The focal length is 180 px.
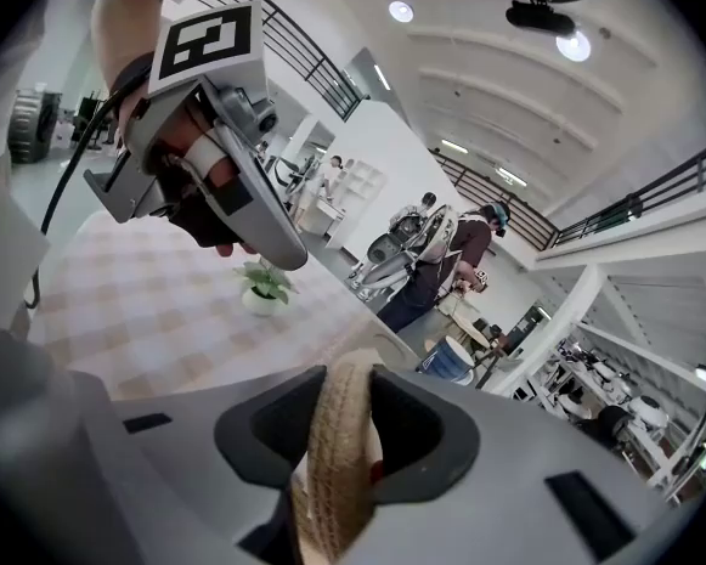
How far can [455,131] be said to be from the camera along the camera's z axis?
201.79 inches

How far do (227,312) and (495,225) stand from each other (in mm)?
1542

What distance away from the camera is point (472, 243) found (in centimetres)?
103.3

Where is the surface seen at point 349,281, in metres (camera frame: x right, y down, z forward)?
(-0.056, -0.018, 2.843)

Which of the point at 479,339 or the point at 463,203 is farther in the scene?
the point at 463,203

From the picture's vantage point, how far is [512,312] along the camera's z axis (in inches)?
161.87

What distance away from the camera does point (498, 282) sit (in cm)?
424.0

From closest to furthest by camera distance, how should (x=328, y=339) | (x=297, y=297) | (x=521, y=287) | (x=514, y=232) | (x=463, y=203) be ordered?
(x=328, y=339) < (x=297, y=297) < (x=463, y=203) < (x=514, y=232) < (x=521, y=287)

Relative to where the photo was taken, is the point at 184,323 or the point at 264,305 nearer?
the point at 184,323

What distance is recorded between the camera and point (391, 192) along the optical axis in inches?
133.45

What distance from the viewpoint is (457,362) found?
27.0 cm

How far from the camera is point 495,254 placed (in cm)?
421.6

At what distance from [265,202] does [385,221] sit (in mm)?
3687

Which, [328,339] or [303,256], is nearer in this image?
[303,256]

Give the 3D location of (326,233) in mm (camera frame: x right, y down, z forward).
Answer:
(-626, -1138, 4181)

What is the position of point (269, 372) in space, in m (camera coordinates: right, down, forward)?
(-0.109, 0.118, 0.215)

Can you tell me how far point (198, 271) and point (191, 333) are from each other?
0.440 feet

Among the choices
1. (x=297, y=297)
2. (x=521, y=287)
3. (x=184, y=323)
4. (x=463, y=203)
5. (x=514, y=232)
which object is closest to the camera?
(x=184, y=323)

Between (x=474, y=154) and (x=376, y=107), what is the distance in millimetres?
4856

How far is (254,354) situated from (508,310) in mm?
5954

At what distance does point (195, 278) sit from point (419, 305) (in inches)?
49.46

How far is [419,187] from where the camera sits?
3131mm

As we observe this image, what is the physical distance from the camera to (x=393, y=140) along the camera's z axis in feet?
10.479
